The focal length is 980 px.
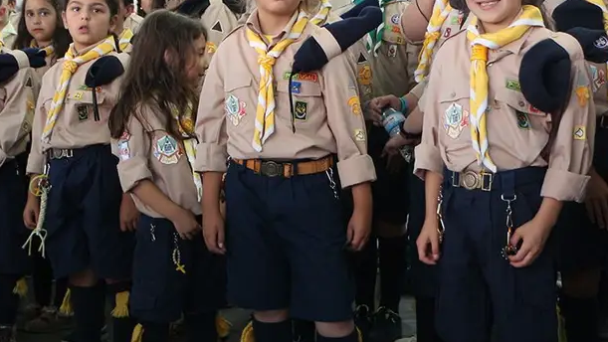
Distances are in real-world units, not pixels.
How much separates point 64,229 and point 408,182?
1249mm

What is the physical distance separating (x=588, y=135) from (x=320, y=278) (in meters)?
0.79

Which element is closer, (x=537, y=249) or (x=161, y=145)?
(x=537, y=249)

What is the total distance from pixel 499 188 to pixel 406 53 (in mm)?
1287

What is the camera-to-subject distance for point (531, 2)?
2497mm

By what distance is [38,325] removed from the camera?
4227 millimetres

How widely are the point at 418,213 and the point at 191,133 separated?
2.43 ft

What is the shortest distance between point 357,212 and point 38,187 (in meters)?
1.32

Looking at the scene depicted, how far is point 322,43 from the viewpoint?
2.63m

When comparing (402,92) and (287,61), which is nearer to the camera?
(287,61)

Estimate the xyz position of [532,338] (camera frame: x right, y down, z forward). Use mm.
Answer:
(535, 393, 2322)

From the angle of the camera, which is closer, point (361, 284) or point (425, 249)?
point (425, 249)

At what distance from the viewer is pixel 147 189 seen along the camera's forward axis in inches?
117

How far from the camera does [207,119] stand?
2822 mm

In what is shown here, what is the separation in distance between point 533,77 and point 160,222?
1.27m

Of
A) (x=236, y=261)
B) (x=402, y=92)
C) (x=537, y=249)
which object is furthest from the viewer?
(x=402, y=92)

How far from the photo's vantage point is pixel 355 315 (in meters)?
3.76

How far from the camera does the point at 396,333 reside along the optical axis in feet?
12.9

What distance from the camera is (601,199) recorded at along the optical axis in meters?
2.61

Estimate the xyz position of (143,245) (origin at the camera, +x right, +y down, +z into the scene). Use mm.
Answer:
(-496, 229, 3015)

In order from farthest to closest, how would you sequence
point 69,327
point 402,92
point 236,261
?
point 69,327 > point 402,92 > point 236,261

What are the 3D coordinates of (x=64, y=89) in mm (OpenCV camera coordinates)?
(-801, -271, 3240)

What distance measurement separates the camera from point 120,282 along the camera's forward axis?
327 centimetres
